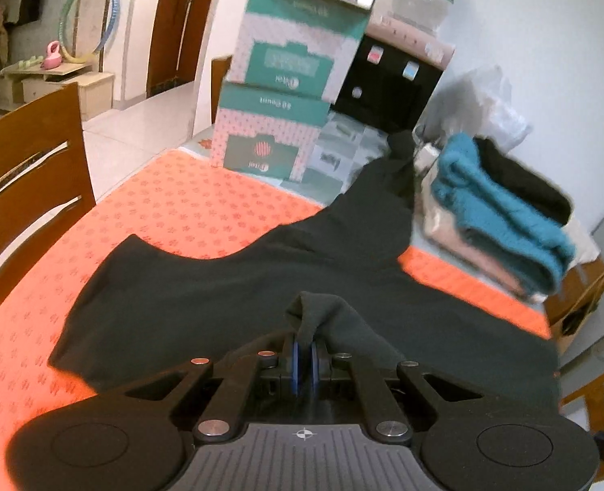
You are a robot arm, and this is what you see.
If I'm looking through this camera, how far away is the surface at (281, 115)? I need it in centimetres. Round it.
42 centimetres or so.
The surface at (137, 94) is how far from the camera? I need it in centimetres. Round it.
224 centimetres from the camera.
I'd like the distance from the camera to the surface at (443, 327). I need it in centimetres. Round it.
Roughly 36 centimetres from the viewpoint.
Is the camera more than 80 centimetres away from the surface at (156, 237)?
no
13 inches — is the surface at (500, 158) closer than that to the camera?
no
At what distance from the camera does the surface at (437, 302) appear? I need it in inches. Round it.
Close to 15 inches.
